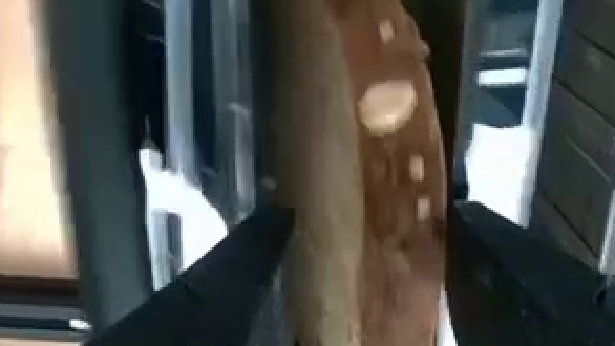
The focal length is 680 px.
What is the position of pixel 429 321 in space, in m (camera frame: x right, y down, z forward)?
(0.020, 0.024, 0.112)

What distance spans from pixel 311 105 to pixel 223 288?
1.63 inches

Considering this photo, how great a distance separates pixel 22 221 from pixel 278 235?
0.817 feet

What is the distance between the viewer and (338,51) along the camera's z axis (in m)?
0.098

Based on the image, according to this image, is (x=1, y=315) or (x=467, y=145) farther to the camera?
(x=1, y=315)

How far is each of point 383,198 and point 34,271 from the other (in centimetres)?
26.4

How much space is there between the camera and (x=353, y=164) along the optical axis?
100mm

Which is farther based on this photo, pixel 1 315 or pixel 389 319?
pixel 1 315

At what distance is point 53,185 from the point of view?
0.303 meters

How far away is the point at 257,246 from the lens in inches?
3.44

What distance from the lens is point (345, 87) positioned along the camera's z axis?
98 millimetres

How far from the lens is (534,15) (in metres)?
0.103

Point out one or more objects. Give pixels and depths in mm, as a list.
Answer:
- toast slice [359, 170]: 99 mm

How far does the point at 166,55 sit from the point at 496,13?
0.051 metres

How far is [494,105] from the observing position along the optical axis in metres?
0.109

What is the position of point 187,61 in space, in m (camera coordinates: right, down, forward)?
(-0.018, -0.017, 0.105)

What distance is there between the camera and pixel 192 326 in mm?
68
